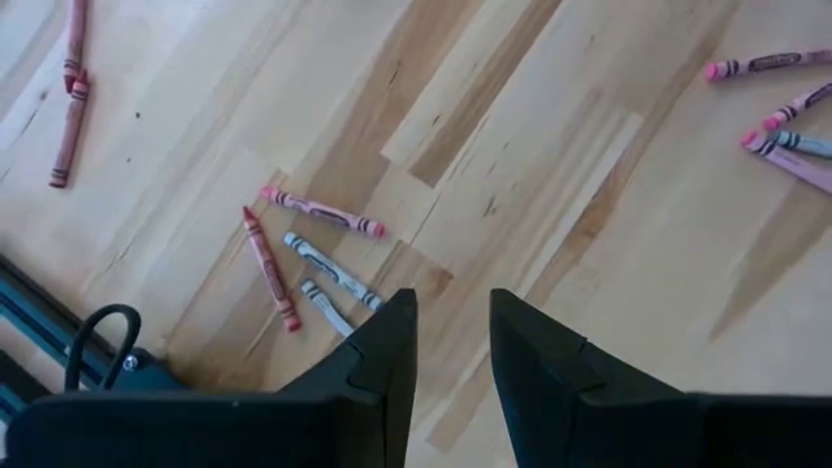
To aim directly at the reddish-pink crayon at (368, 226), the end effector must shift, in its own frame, down.
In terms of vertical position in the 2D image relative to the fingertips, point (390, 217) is further up.
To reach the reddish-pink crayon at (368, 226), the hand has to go left.
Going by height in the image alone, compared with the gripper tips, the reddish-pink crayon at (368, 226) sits higher.
